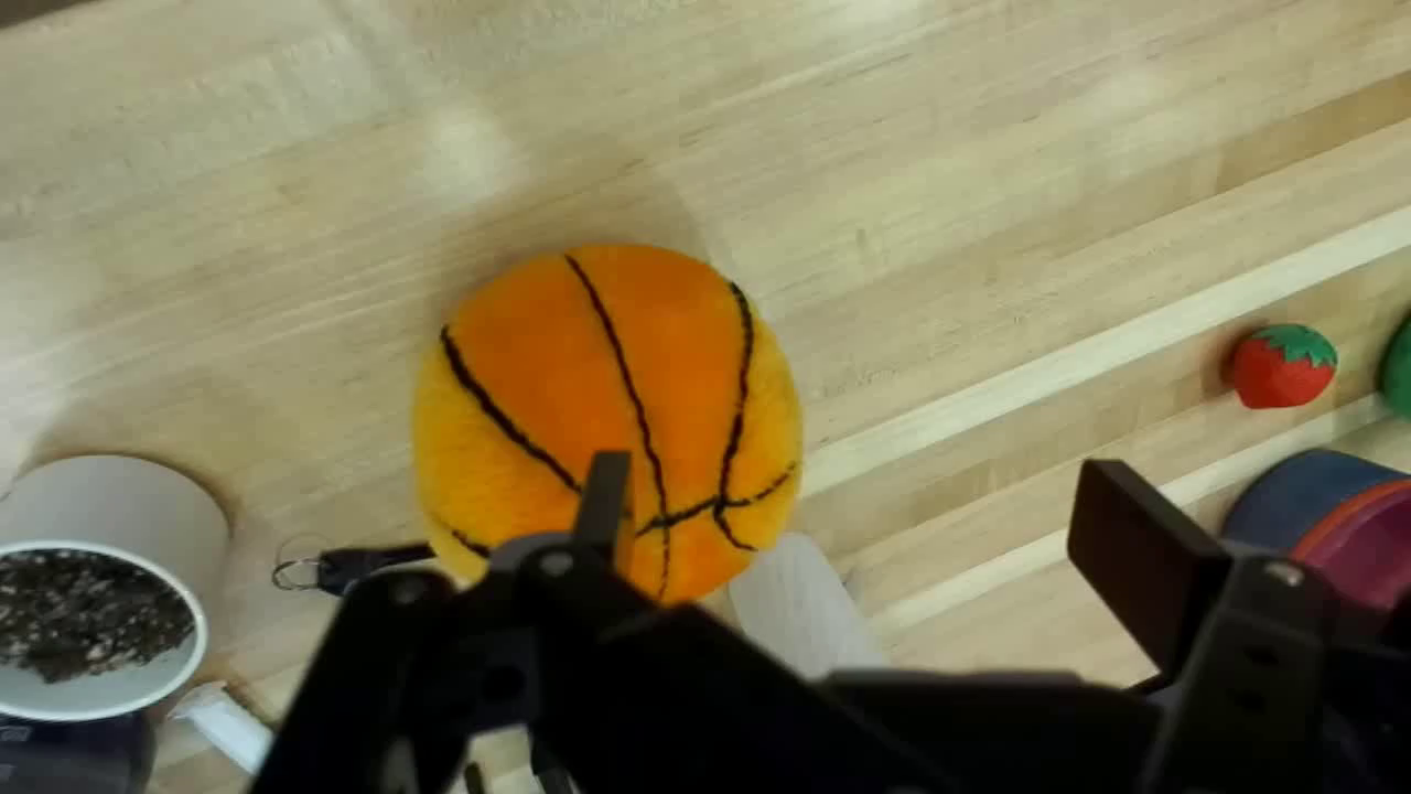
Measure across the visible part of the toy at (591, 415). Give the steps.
Actual span ≈ 12.5 cm
Endpoints: (417, 393), (801, 443)
Span in pixels = √((801 − 417)² + (443 − 393)²) = 387 px
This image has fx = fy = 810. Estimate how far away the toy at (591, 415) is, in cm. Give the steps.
Distance = focal length × actual span / span in pixels = 810 × 12.5 / 387 = 26.2 cm
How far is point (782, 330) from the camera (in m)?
0.35
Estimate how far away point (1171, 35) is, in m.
0.34
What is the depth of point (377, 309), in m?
0.30
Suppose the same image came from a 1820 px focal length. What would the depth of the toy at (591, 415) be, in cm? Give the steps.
Distance = focal length × actual span / span in pixels = 1820 × 12.5 / 387 = 58.8 cm
